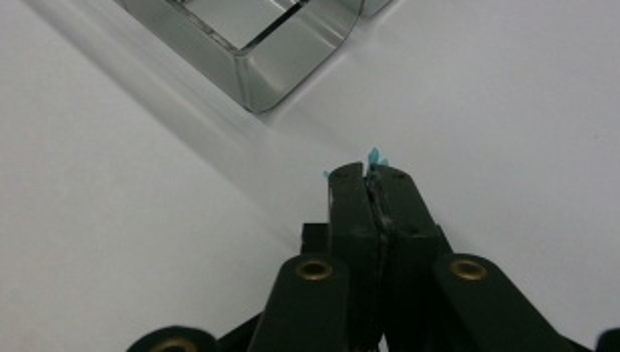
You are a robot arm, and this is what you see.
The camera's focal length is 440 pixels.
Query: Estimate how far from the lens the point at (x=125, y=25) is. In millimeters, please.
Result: About 175 mm.
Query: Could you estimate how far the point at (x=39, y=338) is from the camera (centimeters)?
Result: 13.2 cm from the camera.
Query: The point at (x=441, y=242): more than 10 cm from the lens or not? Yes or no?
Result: No.
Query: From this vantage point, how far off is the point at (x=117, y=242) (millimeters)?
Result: About 144 mm.
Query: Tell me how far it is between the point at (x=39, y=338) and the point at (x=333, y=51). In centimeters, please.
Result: Straight line: 13.7 cm.
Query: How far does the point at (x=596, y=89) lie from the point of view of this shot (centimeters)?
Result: Roughly 17.4 cm.
